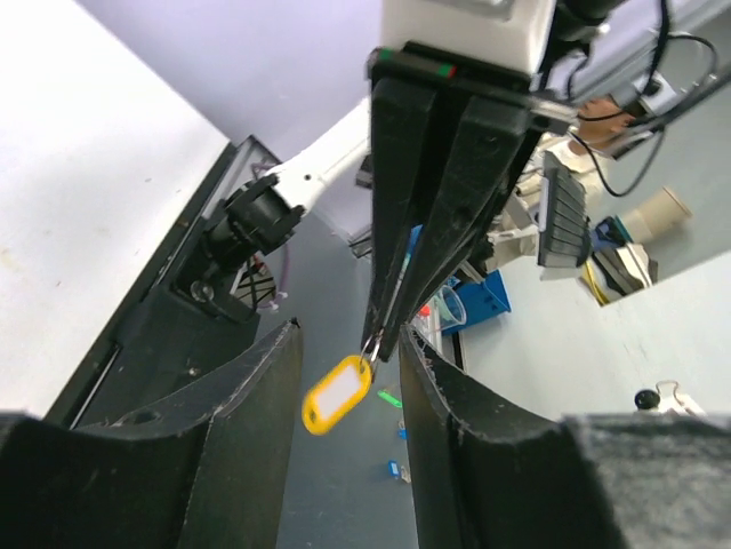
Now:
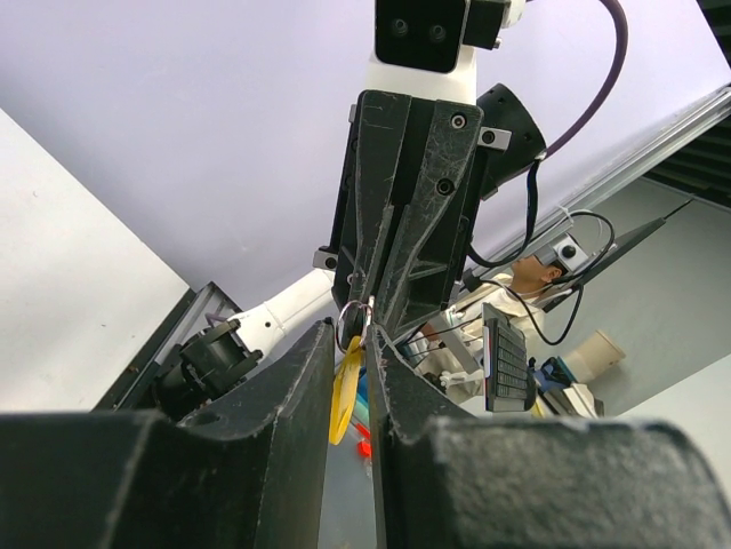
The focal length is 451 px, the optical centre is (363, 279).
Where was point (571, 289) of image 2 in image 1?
[651, 132]
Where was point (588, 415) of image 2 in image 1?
[641, 277]
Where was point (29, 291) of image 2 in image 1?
[70, 145]
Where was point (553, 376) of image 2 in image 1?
[607, 236]
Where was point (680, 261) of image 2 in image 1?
out of view
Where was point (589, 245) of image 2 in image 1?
[680, 79]
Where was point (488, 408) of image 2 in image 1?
[540, 263]
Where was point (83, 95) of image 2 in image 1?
out of view
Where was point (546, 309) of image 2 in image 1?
[617, 156]
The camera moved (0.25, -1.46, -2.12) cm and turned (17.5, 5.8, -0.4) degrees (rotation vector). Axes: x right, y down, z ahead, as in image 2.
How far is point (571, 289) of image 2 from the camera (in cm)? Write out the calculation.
Match in image 1: (651, 132)
Lens distortion: small
Without the rotation = (651, 132) rotated by (-17.5, -5.8, 0.4) degrees = (579, 280)
Parallax in y = 280 - 289 = -9 px, too small to triangulate
Depth ≈ 63.8 cm
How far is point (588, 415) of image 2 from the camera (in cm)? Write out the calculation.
Match in image 1: (641, 277)
Lens distortion: small
Without the rotation = (641, 277) rotated by (-17.5, -5.8, 0.4) degrees = (592, 417)
Parallax in x = 592 - 588 = 4 px, too small to triangulate
Depth ≈ 253.8 cm
